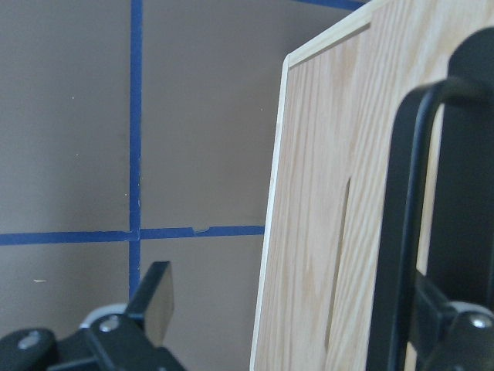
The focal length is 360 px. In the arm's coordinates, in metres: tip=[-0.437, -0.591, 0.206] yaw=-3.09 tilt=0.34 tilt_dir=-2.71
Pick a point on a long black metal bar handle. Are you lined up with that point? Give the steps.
Long black metal bar handle: pixel (403, 231)
Where the gripper would land: (204, 208)
Gap right in the picture ≈ 0.027 m
Gap up in the picture ≈ 0.025 m, ignoring height (the point only appears below the landing spot because of the viewpoint)
Picture right, in the arm's axes = (cos(yaw), sin(yaw)) = (cos(-3.09), sin(-3.09)) = (-0.999, -0.052)
Picture up, in the arm's axes = (-sin(yaw), cos(yaw)) = (0.052, -0.999)
Move = gap right * picture right + gap up * picture up = 0.027 * (-0.999, -0.052) + 0.025 * (0.052, -0.999) = (-0.026, -0.026) m
New position = tip + move = (-0.437, -0.591) + (-0.026, -0.026) = (-0.463, -0.617) m
Length of the move = sqrt((-0.026)^2 + (-0.026)^2) = 0.037 m
Lined up (within 0.02 m)? 0.037 >= 0.02, so no
